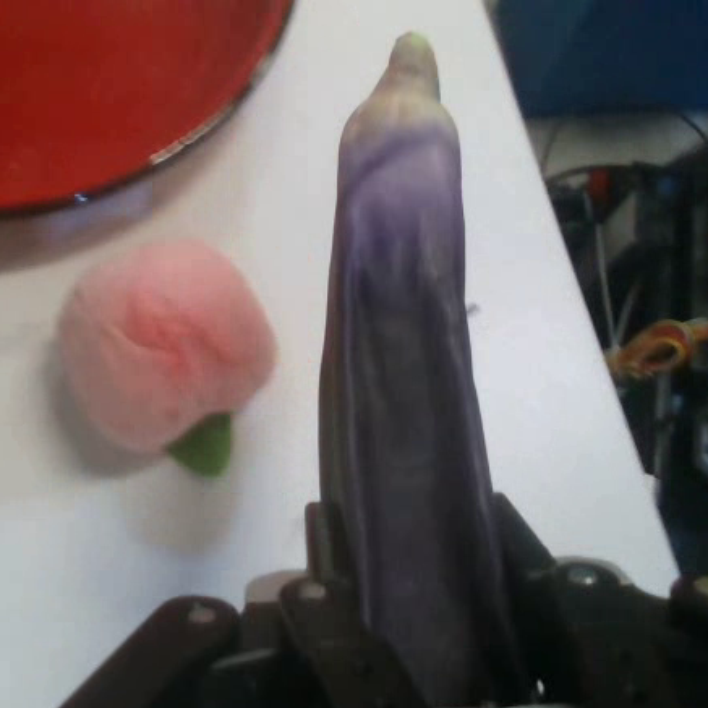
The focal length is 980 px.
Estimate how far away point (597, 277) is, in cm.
71.8
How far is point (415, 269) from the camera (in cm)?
18.0
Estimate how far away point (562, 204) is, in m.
0.76
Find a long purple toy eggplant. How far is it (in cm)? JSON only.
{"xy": [404, 469], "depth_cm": 17.0}
